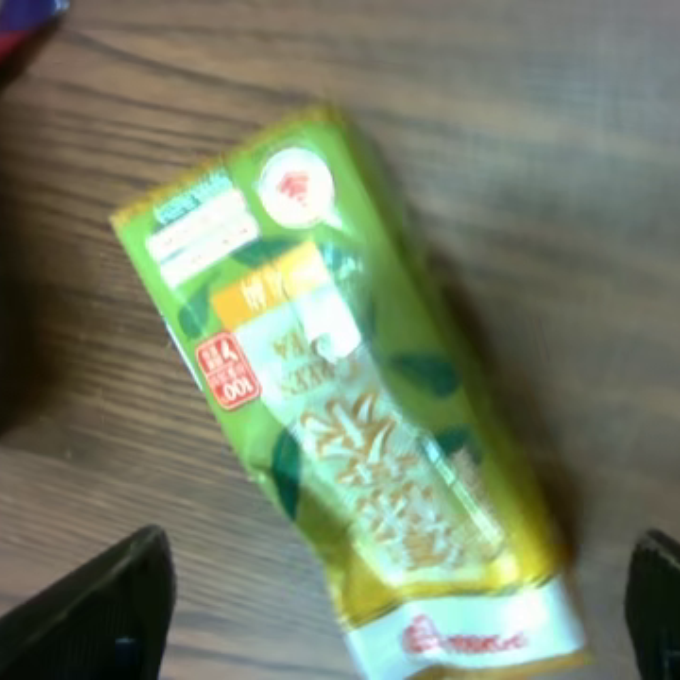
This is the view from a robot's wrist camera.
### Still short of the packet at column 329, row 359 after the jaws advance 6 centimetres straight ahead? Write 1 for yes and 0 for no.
0

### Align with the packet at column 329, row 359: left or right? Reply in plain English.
To line up with the packet at column 329, row 359, the gripper must shift left.

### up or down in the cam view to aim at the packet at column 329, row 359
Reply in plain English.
To aim directly at the packet at column 329, row 359, the end effector must shift, in its own camera frame, up.

